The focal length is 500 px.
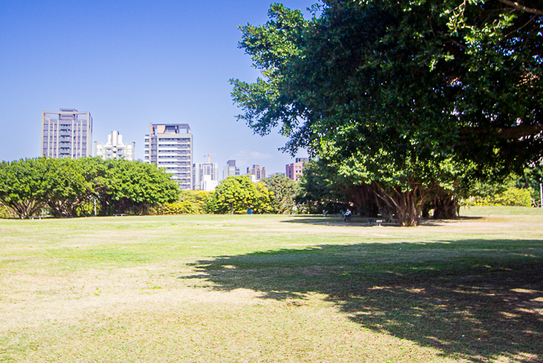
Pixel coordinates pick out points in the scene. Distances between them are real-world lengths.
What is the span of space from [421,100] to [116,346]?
20.3 feet

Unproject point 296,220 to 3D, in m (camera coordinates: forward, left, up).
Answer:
(44.07, -2.12, -3.34)

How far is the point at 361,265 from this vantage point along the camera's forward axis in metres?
13.4

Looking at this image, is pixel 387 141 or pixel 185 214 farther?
pixel 185 214

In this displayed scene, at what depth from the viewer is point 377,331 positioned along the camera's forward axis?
666cm

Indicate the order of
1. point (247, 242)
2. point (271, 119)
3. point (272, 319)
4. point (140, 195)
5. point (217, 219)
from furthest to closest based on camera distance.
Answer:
1. point (140, 195)
2. point (217, 219)
3. point (247, 242)
4. point (271, 119)
5. point (272, 319)

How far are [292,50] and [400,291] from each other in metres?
8.13

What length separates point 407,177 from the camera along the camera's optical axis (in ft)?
92.6

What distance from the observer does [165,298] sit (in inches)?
343

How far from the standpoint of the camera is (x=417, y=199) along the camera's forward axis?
34.4m

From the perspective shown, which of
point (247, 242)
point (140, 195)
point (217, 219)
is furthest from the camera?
point (140, 195)

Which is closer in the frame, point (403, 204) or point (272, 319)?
point (272, 319)

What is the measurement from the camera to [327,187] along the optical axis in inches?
1790

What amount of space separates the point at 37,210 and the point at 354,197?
111 ft

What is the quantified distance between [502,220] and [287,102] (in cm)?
3570

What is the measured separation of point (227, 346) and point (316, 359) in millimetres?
1085

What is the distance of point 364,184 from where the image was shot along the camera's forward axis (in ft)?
137

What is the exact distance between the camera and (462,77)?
868cm

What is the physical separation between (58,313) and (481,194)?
37.5m

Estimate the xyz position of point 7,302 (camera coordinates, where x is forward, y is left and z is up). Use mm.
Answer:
(8228, 4472, -2047)

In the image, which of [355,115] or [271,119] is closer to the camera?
[355,115]

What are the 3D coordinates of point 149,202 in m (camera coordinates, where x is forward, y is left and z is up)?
(60.11, 14.90, -2.51)

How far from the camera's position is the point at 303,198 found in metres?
58.2
